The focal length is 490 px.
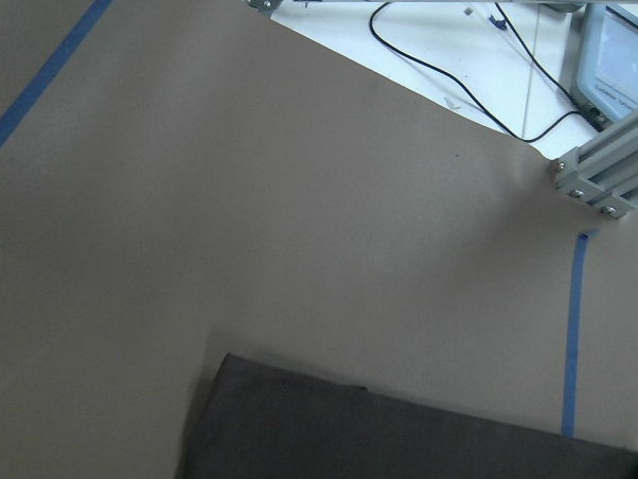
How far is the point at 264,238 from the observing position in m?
0.310

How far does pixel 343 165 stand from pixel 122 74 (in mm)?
158

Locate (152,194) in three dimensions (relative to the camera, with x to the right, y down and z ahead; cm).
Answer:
(-10.0, -2.7, 29.6)

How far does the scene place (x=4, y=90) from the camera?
0.289 meters

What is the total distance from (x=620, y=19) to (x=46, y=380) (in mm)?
820

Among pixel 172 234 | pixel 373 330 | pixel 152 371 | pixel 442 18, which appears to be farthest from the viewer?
pixel 442 18

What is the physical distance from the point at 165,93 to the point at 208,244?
108 mm

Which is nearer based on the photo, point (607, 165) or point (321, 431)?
point (321, 431)

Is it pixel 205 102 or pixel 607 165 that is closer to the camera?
pixel 205 102

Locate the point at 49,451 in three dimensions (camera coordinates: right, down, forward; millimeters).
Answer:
(-128, 101, 232)

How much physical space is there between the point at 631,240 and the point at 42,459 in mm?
451

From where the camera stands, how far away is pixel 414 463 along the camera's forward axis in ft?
0.942

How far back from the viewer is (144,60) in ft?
1.076

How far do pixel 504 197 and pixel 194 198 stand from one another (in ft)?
0.785

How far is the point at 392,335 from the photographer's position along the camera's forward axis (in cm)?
31.5

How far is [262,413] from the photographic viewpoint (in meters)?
0.268

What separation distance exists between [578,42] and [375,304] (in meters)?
0.592

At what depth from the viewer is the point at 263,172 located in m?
0.327

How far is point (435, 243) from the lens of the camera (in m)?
0.352

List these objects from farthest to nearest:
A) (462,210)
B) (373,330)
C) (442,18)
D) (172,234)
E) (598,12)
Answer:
(598,12) → (442,18) → (462,210) → (373,330) → (172,234)

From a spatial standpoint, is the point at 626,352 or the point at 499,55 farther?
the point at 499,55

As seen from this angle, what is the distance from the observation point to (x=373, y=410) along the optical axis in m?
0.289

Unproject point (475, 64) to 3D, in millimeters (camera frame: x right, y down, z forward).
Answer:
(192, -215, 608)
